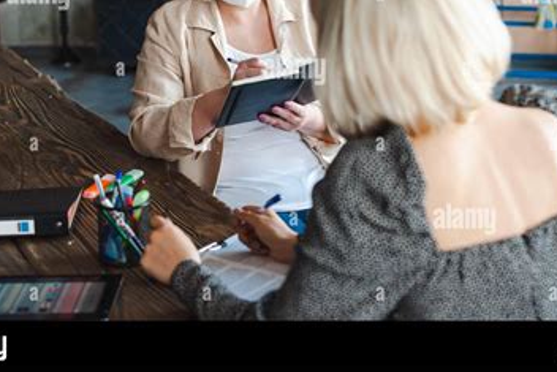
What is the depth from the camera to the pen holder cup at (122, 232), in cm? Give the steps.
Opposite edges: (117, 207), (117, 266)
Physical size parallel to the image plane ≈ 9.1 cm
Apparent size = 266 − 207 = 59 px
Focal length ≈ 1090 px
Distance = focal length × physical size ÷ apparent size = 1090 × 9.1 ÷ 59 = 168.1 cm
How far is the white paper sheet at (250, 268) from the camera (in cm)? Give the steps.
Opposite edges: (209, 250), (276, 289)
Physical size parallel to the image plane ≈ 12.1 cm
Apparent size = √((276 − 209)² + (289 − 250)²) = 78 px
Distance = focal length × physical size ÷ apparent size = 1090 × 12.1 ÷ 78 = 169.1 cm
